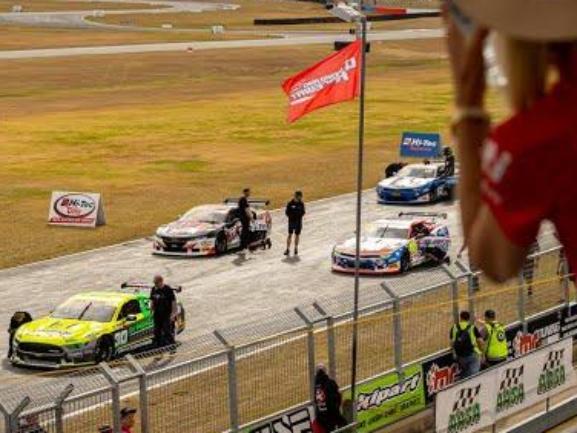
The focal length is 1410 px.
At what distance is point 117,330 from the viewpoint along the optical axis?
2163 centimetres

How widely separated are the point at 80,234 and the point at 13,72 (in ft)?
138

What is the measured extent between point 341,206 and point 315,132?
15.6 meters

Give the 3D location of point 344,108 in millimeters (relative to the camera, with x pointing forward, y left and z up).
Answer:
(58245, -2310, 4466)

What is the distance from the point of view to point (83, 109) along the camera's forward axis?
2275 inches

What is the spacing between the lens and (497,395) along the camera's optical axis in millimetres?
14476

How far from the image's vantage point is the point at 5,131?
50505mm

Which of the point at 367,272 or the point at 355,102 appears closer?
the point at 367,272

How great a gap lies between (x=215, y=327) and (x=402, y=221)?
22.8 ft

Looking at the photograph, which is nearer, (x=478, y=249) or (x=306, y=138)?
(x=478, y=249)

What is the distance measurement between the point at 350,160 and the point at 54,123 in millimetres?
14240

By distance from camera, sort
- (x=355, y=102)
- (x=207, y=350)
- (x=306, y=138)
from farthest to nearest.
1. (x=355, y=102)
2. (x=306, y=138)
3. (x=207, y=350)

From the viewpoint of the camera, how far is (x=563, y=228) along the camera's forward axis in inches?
73.7

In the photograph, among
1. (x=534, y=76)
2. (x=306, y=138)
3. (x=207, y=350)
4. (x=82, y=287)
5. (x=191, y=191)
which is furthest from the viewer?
(x=306, y=138)

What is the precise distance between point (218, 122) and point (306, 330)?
3987 cm

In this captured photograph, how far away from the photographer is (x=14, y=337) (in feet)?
68.6

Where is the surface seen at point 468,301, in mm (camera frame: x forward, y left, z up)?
(16887, -2135, -1008)

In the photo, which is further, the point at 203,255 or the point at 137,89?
the point at 137,89

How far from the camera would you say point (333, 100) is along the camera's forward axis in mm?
22631

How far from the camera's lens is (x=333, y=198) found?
36.7 m

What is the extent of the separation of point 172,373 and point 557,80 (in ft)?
36.8

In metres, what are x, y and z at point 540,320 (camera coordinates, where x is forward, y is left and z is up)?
(17.19, -3.03, -1.24)

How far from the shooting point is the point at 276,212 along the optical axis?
113 feet
